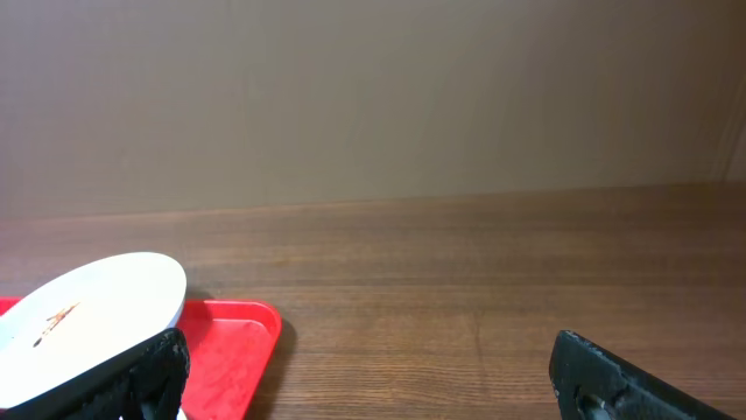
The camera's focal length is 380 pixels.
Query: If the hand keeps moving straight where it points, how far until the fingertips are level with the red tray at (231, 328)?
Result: Around 0.216 m to go.
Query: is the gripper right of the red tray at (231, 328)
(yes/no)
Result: yes
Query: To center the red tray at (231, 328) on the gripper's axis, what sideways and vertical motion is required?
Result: It's 0.138 m left and 0.190 m down.
